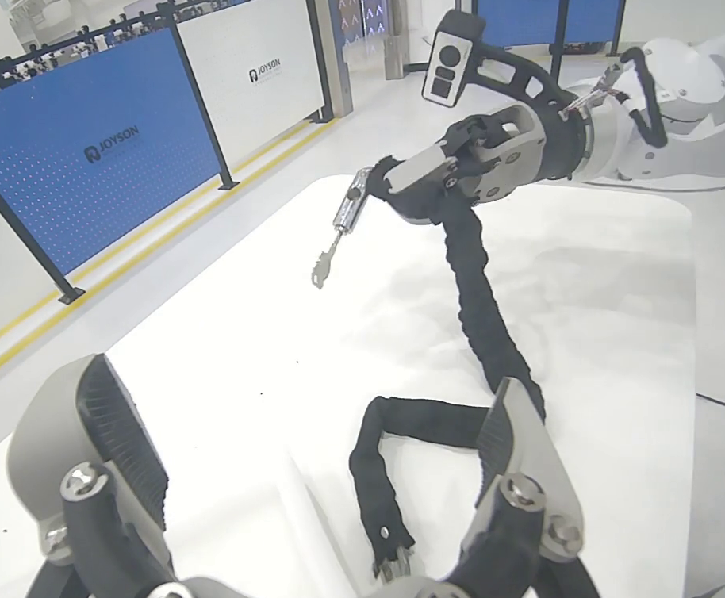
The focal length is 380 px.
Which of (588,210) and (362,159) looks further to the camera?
(362,159)

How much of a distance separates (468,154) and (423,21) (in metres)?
4.189

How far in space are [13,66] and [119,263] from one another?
1.140 meters

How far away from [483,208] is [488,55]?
24.1 cm

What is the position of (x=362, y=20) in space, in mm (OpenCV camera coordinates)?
(-5, -2417, 3585)

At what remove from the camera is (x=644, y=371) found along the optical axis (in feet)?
1.085

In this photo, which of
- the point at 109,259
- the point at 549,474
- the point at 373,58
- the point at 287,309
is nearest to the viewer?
the point at 549,474

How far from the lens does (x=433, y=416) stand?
309mm

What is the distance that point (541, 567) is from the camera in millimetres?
74

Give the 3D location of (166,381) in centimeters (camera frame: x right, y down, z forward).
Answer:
(-22.1, 9.1, 39.6)

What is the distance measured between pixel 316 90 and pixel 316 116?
224mm

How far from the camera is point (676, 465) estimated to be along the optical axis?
0.886ft

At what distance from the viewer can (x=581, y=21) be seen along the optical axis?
3.293m

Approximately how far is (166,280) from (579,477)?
7.237 feet

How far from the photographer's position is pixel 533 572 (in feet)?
0.215

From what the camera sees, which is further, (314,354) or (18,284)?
(18,284)

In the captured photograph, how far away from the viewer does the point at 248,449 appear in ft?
1.009

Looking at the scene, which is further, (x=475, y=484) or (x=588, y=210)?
(x=588, y=210)

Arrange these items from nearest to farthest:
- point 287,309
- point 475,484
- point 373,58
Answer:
point 475,484
point 287,309
point 373,58

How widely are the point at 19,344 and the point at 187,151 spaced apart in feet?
5.486

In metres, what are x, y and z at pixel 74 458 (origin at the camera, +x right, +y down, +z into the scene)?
(-0.064, 0.035, 0.071)

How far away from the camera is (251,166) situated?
10.447 ft

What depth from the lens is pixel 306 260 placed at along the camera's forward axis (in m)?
0.539
